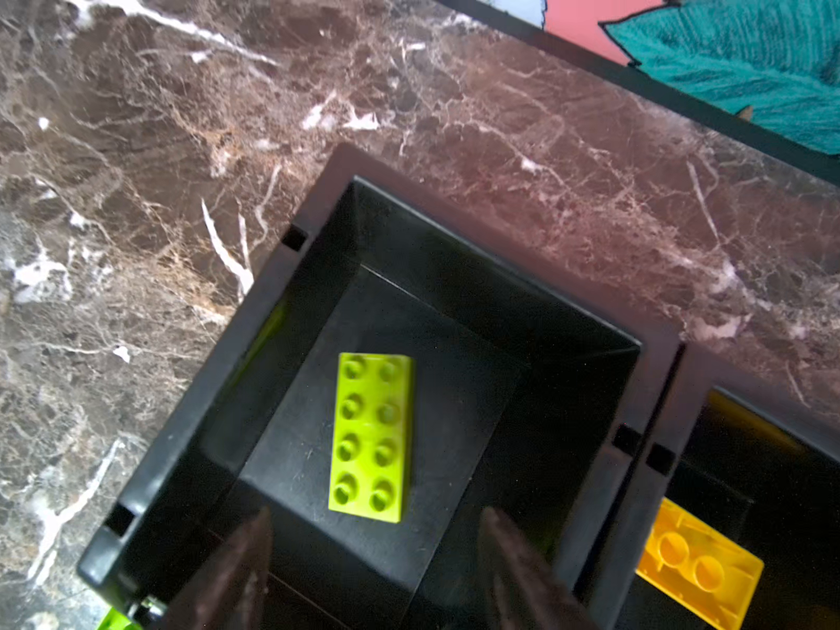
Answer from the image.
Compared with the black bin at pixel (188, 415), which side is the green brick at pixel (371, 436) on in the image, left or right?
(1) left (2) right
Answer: 2
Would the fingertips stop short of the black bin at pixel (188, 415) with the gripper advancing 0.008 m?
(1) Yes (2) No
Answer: 1
